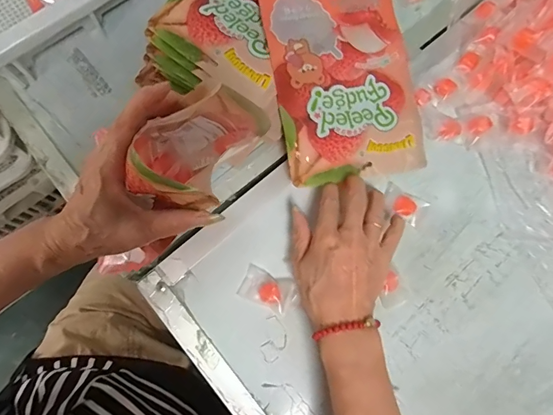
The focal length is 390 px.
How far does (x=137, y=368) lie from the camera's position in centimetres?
47.1

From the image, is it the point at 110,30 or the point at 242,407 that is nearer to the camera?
the point at 242,407

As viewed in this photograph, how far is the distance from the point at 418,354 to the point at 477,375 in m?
0.060

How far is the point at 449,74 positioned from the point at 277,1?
0.211m

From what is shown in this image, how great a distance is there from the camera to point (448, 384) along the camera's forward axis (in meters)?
0.391

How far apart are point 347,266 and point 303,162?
118mm

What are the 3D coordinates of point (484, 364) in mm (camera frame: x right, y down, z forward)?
(204, 155, 396)

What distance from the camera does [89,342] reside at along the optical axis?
466mm

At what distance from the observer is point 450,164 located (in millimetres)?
439

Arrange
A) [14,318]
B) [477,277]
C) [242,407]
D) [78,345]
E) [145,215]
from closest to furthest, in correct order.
[145,215] → [242,407] → [477,277] → [78,345] → [14,318]

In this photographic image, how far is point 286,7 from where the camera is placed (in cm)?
41.9

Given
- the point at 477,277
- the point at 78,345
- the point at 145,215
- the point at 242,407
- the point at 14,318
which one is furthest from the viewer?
the point at 14,318

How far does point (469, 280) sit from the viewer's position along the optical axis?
16.35 inches

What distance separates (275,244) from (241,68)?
187mm

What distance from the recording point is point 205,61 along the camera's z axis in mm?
400

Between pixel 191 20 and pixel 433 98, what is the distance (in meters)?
0.278

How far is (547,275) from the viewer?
424mm

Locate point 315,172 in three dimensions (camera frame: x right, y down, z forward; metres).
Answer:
(0.040, -0.037, 0.407)

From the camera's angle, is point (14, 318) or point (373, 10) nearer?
point (373, 10)

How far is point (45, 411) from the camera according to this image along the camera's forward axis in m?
0.343

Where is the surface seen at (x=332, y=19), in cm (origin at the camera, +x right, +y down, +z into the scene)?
(6.0, -20.5, 42.9)

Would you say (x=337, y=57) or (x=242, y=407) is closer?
(x=242, y=407)

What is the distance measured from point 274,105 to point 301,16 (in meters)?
0.108
